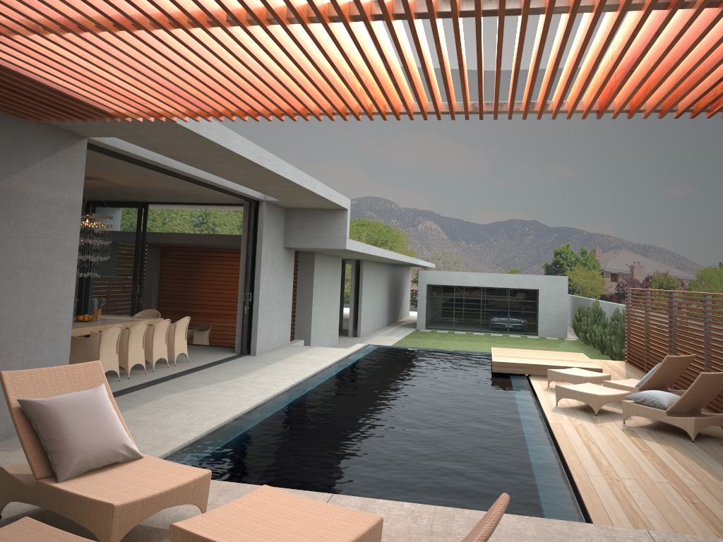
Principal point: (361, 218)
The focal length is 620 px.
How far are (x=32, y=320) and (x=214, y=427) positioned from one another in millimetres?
2282

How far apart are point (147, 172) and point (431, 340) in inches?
646

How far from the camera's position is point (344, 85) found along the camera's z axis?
15.1 feet

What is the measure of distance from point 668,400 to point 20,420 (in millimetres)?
7255

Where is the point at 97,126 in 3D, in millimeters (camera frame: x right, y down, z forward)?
(-2871, -999, 6775)

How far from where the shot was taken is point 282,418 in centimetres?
764

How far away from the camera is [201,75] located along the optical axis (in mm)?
4288

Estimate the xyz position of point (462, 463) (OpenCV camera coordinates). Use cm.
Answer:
(99, 241, 613)

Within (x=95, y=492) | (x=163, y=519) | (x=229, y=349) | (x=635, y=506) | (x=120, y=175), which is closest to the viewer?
(x=95, y=492)

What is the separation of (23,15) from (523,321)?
2760cm

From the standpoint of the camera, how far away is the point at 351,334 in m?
24.0

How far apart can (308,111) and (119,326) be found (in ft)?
18.9

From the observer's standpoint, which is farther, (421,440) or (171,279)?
(171,279)

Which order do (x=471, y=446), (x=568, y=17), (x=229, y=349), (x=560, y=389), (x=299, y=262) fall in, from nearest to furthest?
(x=568, y=17)
(x=471, y=446)
(x=560, y=389)
(x=229, y=349)
(x=299, y=262)

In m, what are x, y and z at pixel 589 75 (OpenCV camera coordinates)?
(1.41, -0.88, 3.84)

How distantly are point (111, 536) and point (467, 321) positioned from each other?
88.3 ft

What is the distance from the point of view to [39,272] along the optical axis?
6647 millimetres

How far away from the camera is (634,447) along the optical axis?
696cm

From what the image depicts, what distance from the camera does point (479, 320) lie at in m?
29.0

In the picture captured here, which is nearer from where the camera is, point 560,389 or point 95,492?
point 95,492

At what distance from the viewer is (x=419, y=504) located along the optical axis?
4.12 m

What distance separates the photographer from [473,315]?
95.5 ft

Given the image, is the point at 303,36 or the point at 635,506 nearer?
the point at 303,36
